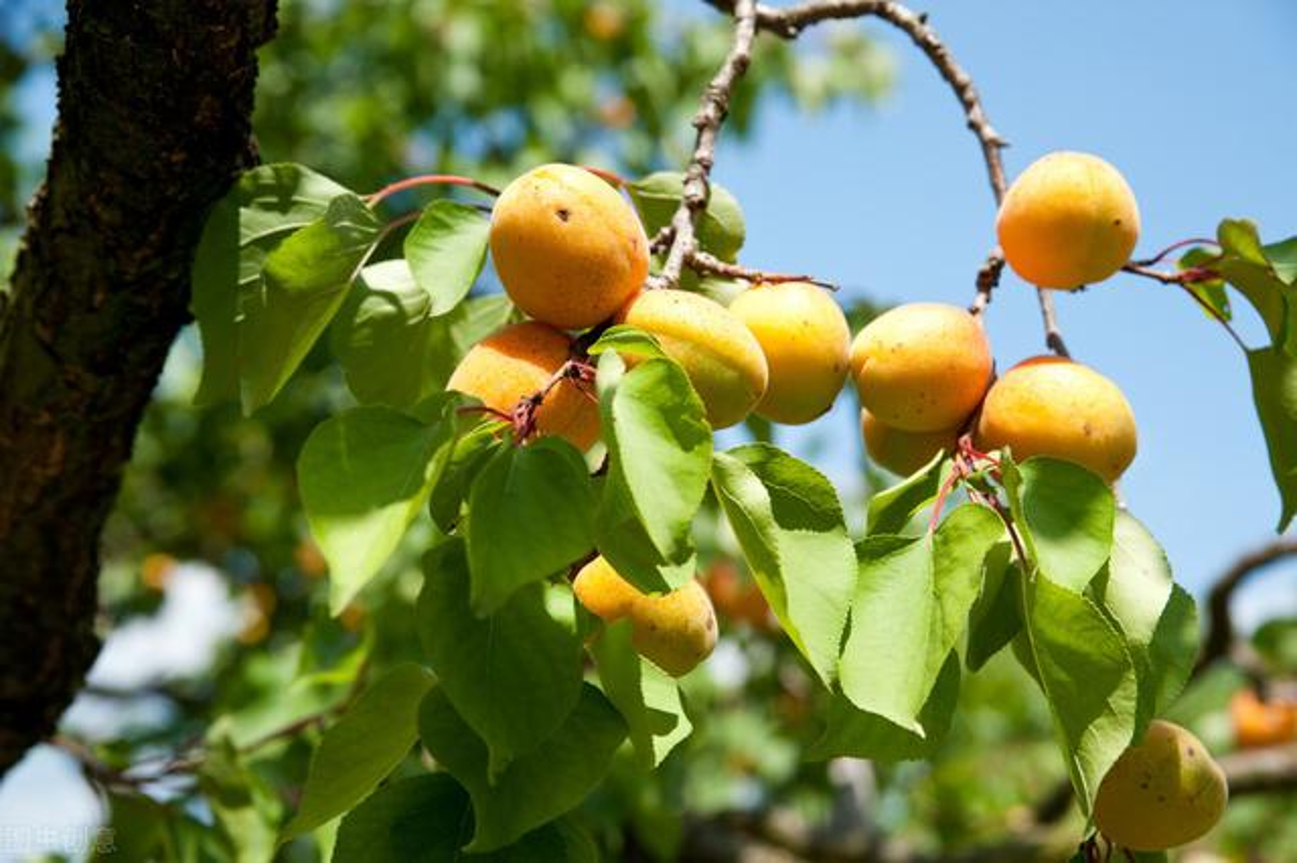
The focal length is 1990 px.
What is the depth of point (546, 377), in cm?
52.1
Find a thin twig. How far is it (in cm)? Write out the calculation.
Position in the image: (744, 272)
Edge pixels: (685, 260), (835, 288)
Span in the image = √((835 − 685)² + (288 − 260)²) = 153 px
True span ≈ 4.4 cm
Distance = focal length × true span / span in the image = 1990 × 4.4 / 153 = 57.2 cm
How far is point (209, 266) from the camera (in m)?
0.607
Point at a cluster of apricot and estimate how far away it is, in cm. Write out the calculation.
Position in the image: (708, 339)
Edge pixels: (542, 169), (712, 643)
Span in the image = √((712 − 542)² + (643 − 169)²) = 504 px
True span ≈ 13.6 cm
Distance = focal length × true span / span in the image = 1990 × 13.6 / 504 = 53.7 cm
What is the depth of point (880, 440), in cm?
62.2
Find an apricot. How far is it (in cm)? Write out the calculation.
Position in the image: (566, 246)
Edge pixels: (517, 179), (615, 310)
Span in the image = √((615 − 517)² + (310 − 179)²) = 164 px
True span ≈ 4.5 cm
Distance = focal length × true span / span in the image = 1990 × 4.5 / 164 = 54.6 cm
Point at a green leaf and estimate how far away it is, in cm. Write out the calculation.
Position in the image: (244, 258)
Edge pixels: (195, 404), (286, 165)
Span in the image = √((286 − 195)² + (404 − 165)²) = 256 px
True span ≈ 7.8 cm
Distance = focal length × true span / span in the image = 1990 × 7.8 / 256 = 60.6 cm
